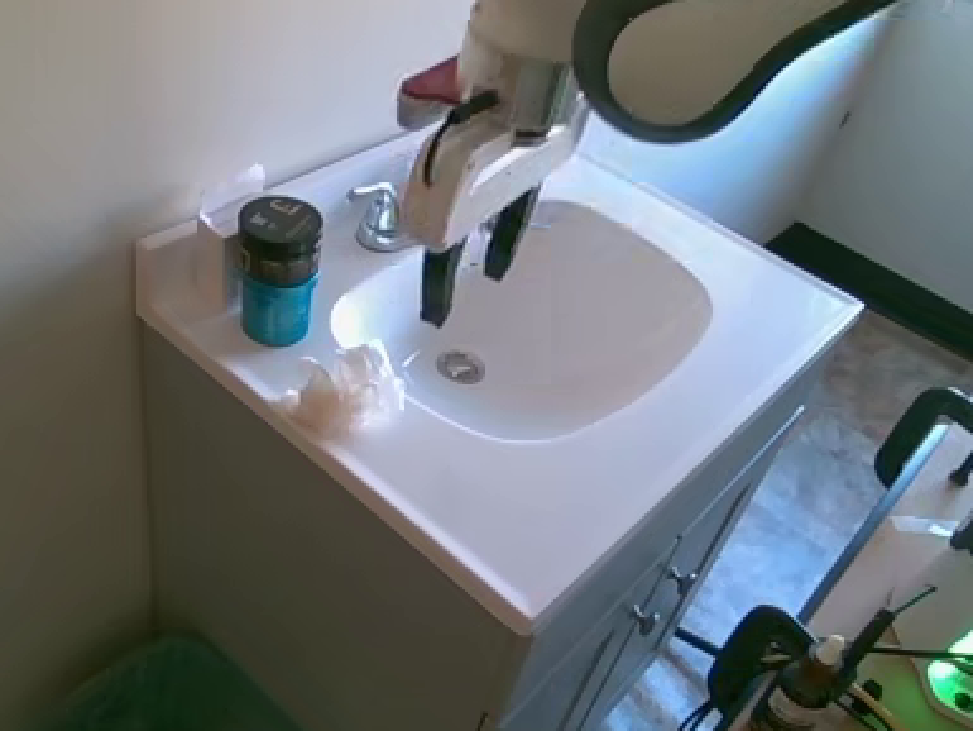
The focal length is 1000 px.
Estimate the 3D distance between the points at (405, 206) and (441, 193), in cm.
3.0
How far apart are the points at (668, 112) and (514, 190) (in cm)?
20.4
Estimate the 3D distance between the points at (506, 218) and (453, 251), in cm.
10.2
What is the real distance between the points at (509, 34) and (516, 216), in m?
0.187
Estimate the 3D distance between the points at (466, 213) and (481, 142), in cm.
5.1
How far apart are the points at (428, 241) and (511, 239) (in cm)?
15.5
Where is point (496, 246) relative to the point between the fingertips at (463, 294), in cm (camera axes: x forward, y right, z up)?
0.8, 2.7, 4.0
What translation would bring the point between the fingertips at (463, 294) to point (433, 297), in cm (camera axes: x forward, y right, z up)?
-5.0, -2.6, -0.6
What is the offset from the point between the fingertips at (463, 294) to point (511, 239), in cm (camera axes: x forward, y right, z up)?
-0.5, 3.8, 4.4
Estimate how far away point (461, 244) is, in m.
0.711
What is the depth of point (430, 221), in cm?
65.1
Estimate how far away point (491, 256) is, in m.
0.817
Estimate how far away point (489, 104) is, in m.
0.645
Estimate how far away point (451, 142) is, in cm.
63.0
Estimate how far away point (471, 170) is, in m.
0.641
